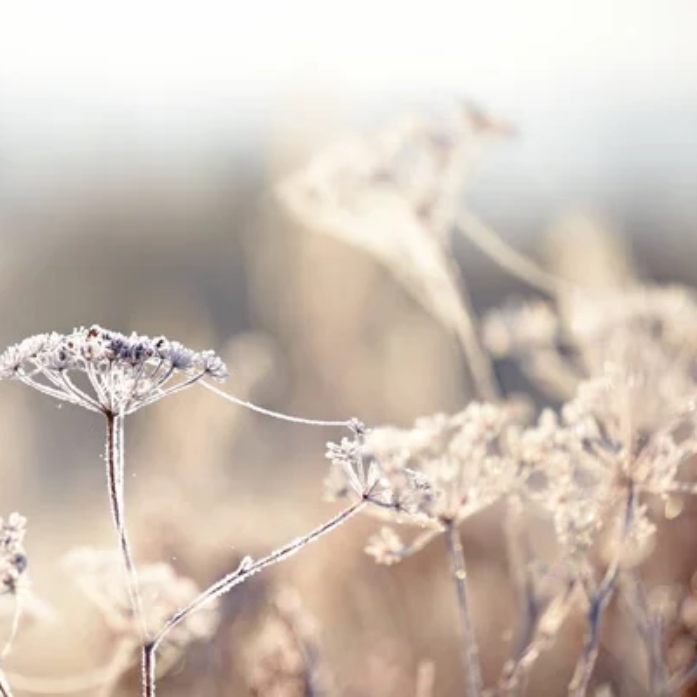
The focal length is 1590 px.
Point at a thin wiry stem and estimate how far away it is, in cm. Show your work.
Pixel: (121, 514)
Opposite edges: (108, 413), (142, 642)
Size in the image = √((142 − 108)² + (642 − 413)²) = 232 px
Actual size ≈ 6.0 cm
Distance = focal length × actual size / size in the image = 1590 × 6.0 / 232 = 41.1 cm
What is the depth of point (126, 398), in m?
0.416
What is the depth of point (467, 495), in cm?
47.3
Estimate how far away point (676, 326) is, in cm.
56.7
